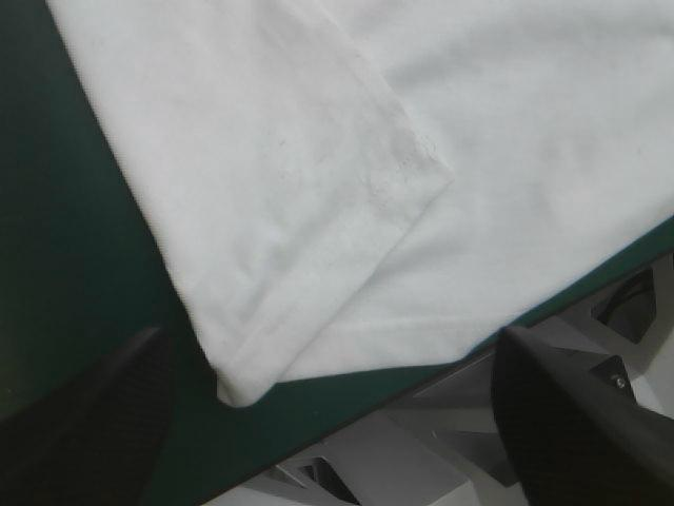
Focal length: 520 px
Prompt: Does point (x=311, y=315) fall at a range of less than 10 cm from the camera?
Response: No

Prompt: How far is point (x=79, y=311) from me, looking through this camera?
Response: Maybe 19.1 cm.

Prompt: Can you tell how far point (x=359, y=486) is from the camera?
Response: It's roughly 22.0 cm from the lens.

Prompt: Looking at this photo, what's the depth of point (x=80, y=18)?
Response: Somewhere near 18.9 cm.

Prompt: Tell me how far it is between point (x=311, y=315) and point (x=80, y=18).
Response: That's roughly 13.9 cm.

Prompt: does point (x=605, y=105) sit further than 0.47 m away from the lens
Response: No

